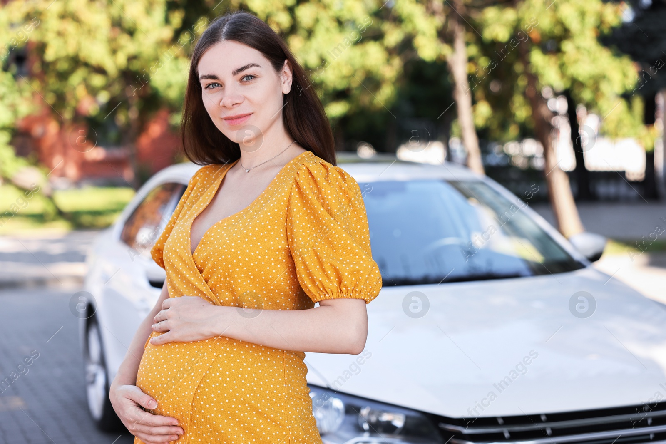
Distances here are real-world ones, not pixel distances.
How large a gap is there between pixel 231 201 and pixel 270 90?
0.30m

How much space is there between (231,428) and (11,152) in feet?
58.9

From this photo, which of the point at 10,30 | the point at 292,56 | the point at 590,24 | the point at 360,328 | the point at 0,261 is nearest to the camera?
the point at 360,328

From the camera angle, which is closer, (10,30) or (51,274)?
(51,274)

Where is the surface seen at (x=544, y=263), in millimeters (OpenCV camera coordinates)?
(1108, 218, 3660)

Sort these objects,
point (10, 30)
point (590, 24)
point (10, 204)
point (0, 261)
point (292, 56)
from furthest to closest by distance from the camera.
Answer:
point (10, 204)
point (10, 30)
point (0, 261)
point (590, 24)
point (292, 56)

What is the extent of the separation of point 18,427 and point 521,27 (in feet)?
26.4

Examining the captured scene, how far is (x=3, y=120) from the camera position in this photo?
1670cm

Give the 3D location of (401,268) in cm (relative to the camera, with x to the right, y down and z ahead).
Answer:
(34, 23, 349)

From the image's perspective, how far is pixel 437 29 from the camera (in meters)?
10.7

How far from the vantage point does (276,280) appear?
1638 millimetres

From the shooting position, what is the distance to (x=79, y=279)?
10586mm

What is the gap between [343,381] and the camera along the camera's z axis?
2488 millimetres

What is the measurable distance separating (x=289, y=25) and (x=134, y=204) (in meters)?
5.78

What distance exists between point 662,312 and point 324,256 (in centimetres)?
220

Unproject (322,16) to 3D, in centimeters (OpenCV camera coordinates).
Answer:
(-15, -296, 1005)

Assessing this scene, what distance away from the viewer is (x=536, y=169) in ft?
79.3

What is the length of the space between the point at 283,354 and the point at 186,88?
890 mm

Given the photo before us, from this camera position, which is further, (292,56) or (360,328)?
(292,56)

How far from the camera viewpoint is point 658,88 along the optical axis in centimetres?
1494

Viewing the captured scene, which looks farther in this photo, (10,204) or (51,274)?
(10,204)

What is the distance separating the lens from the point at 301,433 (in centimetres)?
169

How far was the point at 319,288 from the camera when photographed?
1.58m
